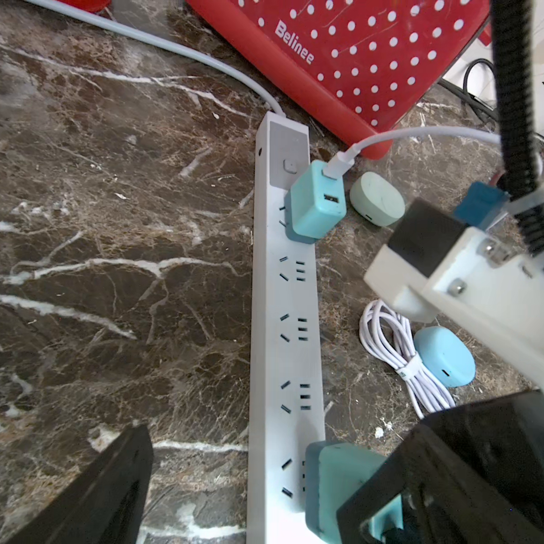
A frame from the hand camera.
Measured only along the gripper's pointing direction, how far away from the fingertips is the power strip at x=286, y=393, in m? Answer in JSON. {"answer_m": 0.080}
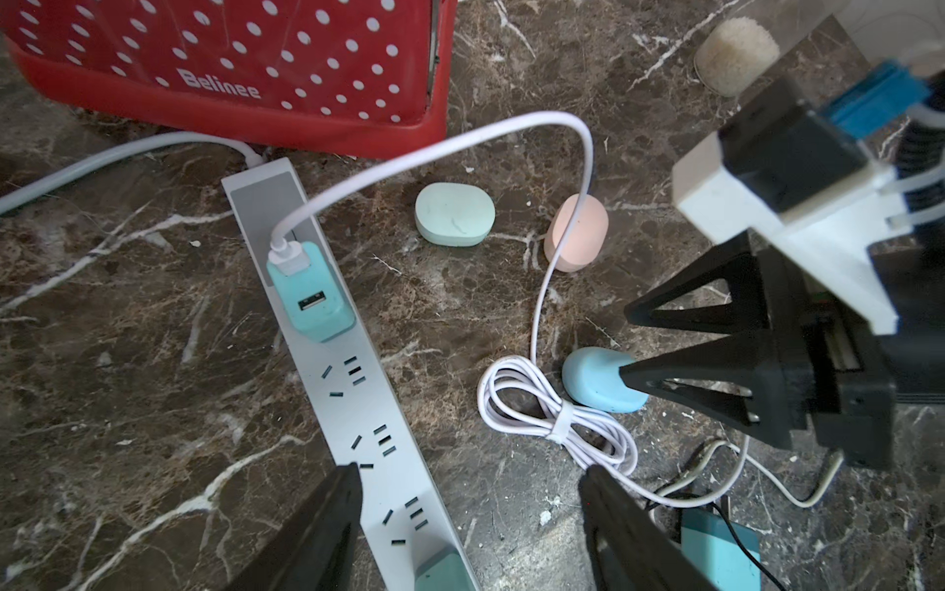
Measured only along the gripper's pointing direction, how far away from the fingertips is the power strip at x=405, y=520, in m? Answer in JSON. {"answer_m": 0.051}
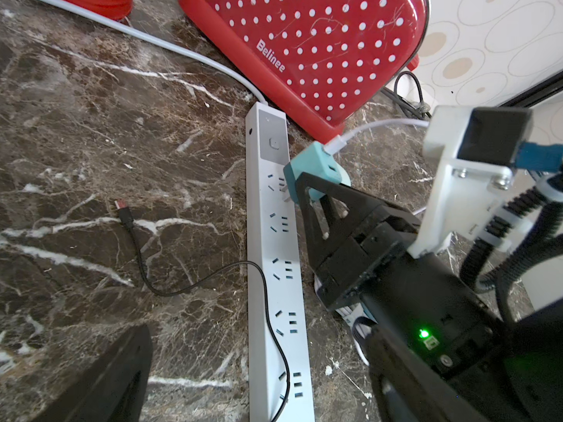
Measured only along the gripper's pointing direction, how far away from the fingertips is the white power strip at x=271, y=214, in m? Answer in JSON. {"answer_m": 0.157}
